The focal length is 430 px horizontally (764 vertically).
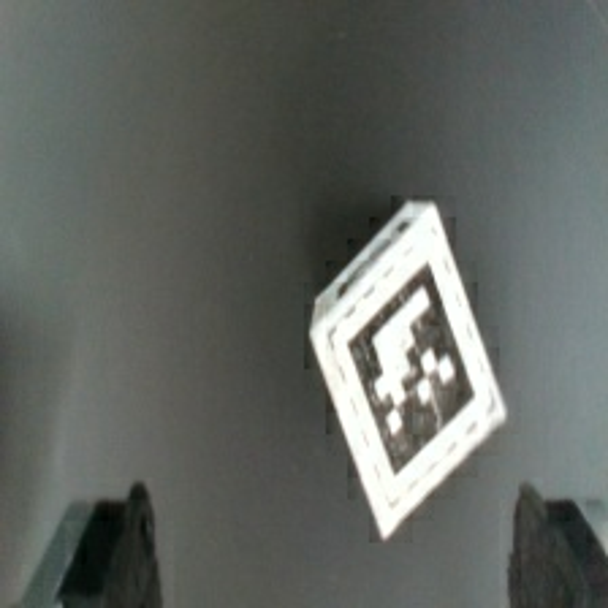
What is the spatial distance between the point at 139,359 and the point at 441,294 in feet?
0.28

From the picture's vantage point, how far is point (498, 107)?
0.376 feet

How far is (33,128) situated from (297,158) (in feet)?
0.25

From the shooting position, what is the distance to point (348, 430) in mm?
93

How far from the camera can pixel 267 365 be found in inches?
4.86

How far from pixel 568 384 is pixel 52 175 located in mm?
149

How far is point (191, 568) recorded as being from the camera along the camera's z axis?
0.13m

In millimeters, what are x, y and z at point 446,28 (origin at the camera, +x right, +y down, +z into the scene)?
(37, -40, 114)

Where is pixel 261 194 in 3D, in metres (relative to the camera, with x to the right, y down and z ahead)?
(-0.013, -0.017, 0.120)

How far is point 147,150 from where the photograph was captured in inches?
4.78

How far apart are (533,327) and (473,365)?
0.04m

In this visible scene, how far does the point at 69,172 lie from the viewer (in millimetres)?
123

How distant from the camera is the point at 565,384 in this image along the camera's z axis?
4.65 inches

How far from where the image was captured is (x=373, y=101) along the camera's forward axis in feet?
0.38

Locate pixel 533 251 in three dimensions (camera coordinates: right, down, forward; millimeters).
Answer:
(61, -7, 116)

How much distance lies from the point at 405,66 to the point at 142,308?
0.274ft

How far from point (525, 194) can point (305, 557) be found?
0.276 ft

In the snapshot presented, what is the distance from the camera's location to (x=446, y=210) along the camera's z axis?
0.12 m
